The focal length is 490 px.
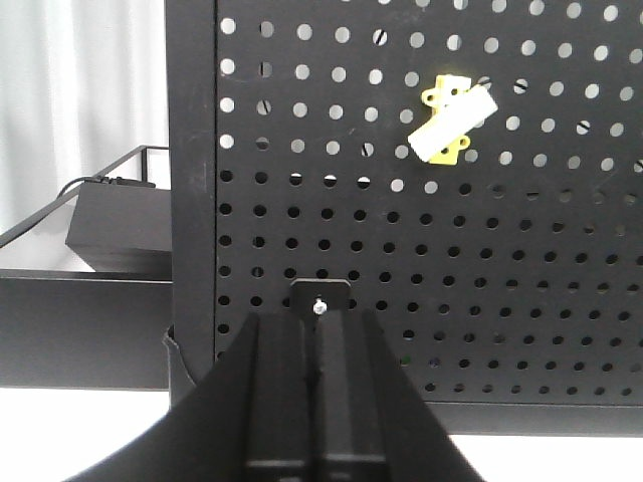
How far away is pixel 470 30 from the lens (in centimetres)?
20.9

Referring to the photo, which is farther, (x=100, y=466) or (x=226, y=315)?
(x=226, y=315)

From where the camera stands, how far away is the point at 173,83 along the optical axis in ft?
0.69

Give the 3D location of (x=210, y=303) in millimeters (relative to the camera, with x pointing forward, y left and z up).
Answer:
(243, 49, -41)

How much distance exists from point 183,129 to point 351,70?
7.7 centimetres

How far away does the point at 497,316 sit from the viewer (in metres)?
0.25

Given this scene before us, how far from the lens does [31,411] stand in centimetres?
27.7

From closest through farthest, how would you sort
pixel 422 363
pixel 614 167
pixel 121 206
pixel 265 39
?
1. pixel 265 39
2. pixel 614 167
3. pixel 422 363
4. pixel 121 206

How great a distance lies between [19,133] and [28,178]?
3.37 inches

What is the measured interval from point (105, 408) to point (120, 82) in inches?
30.07

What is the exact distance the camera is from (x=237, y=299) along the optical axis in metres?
0.24

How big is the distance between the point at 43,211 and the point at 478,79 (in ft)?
1.09

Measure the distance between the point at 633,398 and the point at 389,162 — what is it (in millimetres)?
195

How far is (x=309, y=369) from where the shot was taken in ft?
0.30

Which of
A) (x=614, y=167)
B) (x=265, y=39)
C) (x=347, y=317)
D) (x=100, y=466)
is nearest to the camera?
(x=100, y=466)

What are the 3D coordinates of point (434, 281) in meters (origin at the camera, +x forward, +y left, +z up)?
(0.246, -0.061, -0.031)

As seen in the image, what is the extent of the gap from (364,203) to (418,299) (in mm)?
59

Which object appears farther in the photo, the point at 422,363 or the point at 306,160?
the point at 422,363

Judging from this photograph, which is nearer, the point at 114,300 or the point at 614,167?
the point at 614,167

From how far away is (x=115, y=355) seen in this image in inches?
11.28

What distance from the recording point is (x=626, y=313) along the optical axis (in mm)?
259

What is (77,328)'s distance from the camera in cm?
27.9

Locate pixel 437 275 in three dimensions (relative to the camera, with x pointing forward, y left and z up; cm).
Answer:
(24.5, -6.2, -2.8)
